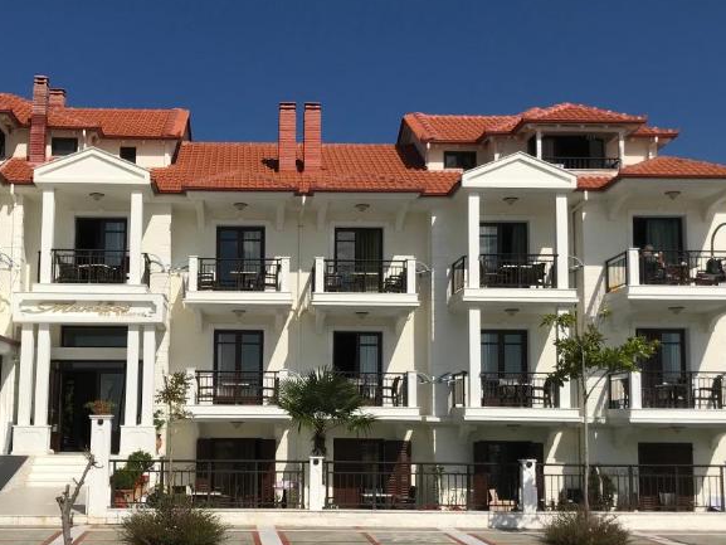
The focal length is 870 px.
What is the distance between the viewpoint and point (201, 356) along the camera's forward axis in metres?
24.2

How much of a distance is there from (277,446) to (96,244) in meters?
7.78

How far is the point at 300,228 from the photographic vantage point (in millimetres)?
25054

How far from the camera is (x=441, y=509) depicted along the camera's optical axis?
18.9 metres

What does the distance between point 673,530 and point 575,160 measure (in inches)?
462

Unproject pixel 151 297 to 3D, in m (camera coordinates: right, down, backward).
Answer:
(-5.64, 0.67, -22.64)

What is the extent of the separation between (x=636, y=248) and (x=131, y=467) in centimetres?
1483

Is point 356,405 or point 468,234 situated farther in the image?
point 468,234

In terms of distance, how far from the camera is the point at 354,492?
66.1 feet

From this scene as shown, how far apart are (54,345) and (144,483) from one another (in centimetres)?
697

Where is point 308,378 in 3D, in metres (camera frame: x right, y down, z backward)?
(-1.28, 2.48, -20.20)

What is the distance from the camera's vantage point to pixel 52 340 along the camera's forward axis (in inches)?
919

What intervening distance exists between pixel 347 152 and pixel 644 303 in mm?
10320

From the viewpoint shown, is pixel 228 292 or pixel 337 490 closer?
pixel 337 490

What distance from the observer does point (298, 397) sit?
65.6 feet

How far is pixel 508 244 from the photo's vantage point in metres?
25.8

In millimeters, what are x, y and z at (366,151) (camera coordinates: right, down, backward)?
(77, -3969, -29018)

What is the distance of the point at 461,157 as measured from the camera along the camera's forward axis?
2745cm

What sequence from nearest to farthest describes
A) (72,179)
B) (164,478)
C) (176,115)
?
(164,478)
(72,179)
(176,115)

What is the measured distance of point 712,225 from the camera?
26.0 meters

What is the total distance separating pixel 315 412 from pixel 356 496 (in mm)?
2148

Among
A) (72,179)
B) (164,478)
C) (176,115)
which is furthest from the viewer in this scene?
(176,115)

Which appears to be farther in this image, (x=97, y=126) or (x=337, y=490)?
(x=97, y=126)
